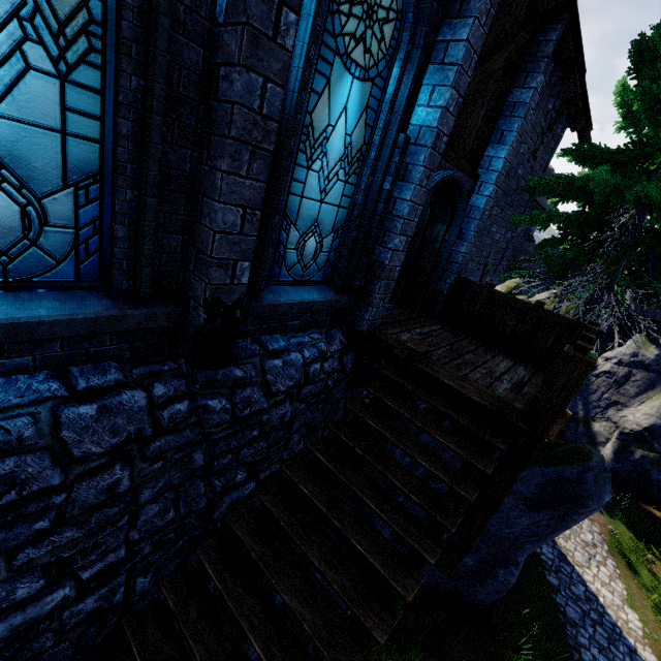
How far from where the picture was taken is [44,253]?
2475mm

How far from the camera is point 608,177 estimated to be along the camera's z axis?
6.56m

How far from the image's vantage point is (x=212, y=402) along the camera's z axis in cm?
357

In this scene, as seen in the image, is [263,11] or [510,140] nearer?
[263,11]

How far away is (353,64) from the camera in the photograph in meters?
3.67

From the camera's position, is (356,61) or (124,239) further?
(356,61)

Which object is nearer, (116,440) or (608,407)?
(116,440)

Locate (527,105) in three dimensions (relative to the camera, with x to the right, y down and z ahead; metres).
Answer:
(3.73, -4.26, 6.27)

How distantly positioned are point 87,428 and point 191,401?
939 millimetres

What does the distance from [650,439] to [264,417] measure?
77.2 feet

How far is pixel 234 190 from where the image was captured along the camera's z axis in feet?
9.16

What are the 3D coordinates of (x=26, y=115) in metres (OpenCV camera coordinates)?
(-1.93, -1.37, 2.10)

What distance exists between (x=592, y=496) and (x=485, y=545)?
8.67 feet

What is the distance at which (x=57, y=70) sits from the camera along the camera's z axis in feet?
6.91

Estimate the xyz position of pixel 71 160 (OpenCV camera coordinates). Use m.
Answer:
(-1.84, -1.21, 2.35)

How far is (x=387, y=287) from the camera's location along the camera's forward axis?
550 cm

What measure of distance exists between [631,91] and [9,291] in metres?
11.1

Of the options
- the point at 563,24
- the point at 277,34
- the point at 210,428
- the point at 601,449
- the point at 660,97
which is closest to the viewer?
the point at 277,34

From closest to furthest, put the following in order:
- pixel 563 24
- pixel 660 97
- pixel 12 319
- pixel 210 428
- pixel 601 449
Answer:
pixel 12 319
pixel 210 428
pixel 563 24
pixel 660 97
pixel 601 449

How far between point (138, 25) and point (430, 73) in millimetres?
3707

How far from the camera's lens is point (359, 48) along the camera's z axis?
3.63 m

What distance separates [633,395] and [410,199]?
2334cm

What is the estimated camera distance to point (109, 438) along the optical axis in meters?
2.81
